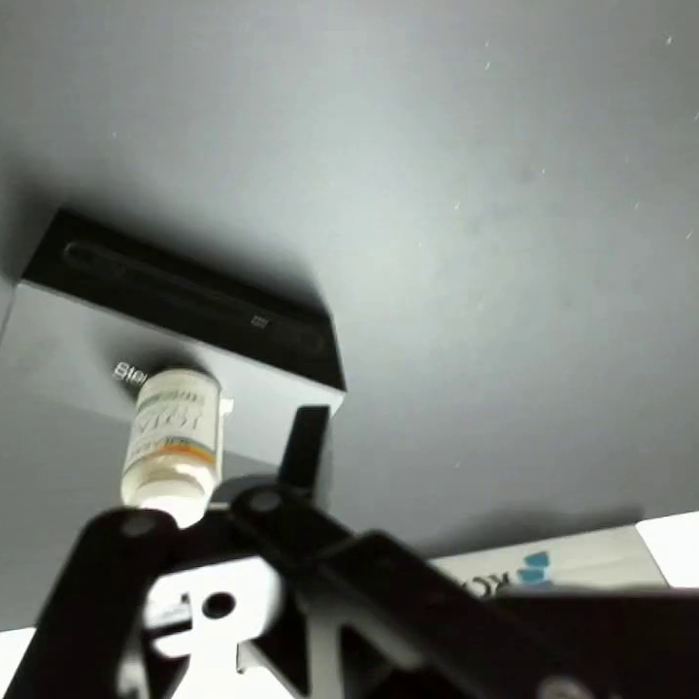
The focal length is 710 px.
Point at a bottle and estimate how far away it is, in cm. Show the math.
Location: (176, 438)
Endpoints: (129, 436), (223, 454)
Apparent size = sqrt((223 - 129)^2 + (454 - 436)^2) = 96 px
Physical size: about 5.2 cm
Depth = focal length * physical size / apparent size = 710 * 5.2 / 96 = 38.5 cm
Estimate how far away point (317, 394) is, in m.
0.455
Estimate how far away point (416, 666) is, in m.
0.078
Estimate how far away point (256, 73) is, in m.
0.434
